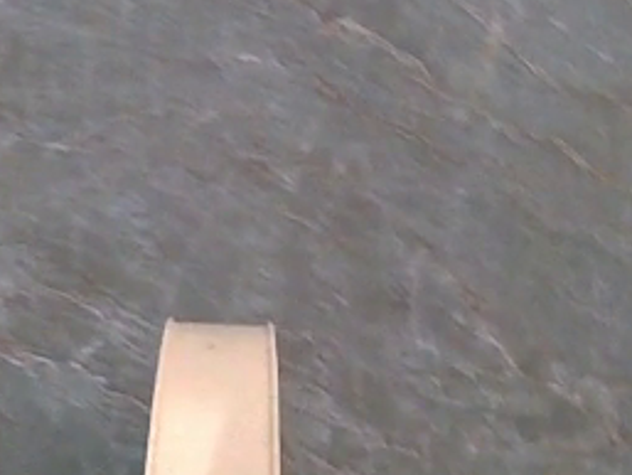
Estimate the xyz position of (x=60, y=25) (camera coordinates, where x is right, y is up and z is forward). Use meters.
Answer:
(-0.076, 0.063, 0.278)

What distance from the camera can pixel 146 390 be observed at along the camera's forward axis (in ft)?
0.805

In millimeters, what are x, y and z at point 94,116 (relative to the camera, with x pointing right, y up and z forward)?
(-64, 35, 271)

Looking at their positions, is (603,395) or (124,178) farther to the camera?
(603,395)

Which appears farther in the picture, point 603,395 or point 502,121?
point 502,121

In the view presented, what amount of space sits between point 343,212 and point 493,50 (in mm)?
100

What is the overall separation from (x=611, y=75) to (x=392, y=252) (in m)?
0.135

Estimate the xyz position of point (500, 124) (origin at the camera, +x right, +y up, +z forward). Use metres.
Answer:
(0.062, 0.039, 0.340)

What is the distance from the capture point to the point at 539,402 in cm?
29.8

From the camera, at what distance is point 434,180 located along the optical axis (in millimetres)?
316

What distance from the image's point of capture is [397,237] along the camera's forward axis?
30.0 centimetres

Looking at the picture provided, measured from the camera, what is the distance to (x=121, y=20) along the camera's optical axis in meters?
0.289

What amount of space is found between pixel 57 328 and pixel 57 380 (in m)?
0.014

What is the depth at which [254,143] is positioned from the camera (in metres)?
0.291

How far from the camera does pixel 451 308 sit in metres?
0.298

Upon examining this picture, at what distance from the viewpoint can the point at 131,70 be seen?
0.283 meters

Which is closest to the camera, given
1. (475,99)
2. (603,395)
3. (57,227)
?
(57,227)

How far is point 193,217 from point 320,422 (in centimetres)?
6.7

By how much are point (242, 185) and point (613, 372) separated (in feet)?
0.433

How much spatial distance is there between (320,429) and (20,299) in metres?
0.087

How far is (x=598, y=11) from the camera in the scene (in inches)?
15.31

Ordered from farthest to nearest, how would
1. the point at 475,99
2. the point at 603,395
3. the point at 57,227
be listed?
the point at 475,99, the point at 603,395, the point at 57,227
